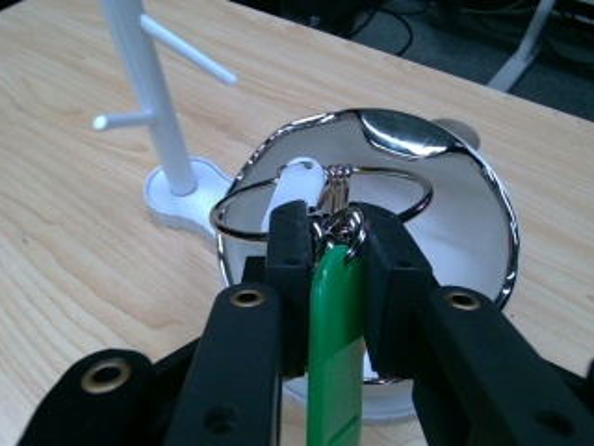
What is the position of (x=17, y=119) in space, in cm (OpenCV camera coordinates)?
(-26.1, -9.7, 37.4)

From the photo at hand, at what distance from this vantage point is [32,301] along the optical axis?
0.862ft

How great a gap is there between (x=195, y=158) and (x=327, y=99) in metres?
0.139

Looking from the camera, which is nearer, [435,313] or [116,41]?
[435,313]

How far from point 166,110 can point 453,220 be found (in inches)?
6.86

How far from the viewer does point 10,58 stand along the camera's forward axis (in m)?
0.437

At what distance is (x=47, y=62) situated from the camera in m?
0.429

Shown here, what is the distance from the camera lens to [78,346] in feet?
0.799

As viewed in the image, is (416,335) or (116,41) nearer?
(416,335)

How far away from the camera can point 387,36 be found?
1.601 meters

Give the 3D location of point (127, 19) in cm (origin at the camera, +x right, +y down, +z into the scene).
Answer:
(-8.3, -9.9, 19.5)

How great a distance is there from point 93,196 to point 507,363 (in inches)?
12.67

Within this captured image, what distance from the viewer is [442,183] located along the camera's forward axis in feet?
0.625

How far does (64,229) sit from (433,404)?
30.2 cm

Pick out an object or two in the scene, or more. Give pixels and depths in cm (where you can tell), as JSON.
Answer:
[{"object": "shiny metal bowl", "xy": [498, 214], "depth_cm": 17.0}, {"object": "white tag", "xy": [294, 183]}, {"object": "large wire ring", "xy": [275, 199]}, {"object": "green key tag", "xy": [335, 326], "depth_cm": 8.0}]

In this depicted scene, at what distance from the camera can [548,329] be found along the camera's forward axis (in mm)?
239

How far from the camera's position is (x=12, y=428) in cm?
21.8

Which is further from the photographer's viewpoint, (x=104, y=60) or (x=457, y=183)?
(x=104, y=60)
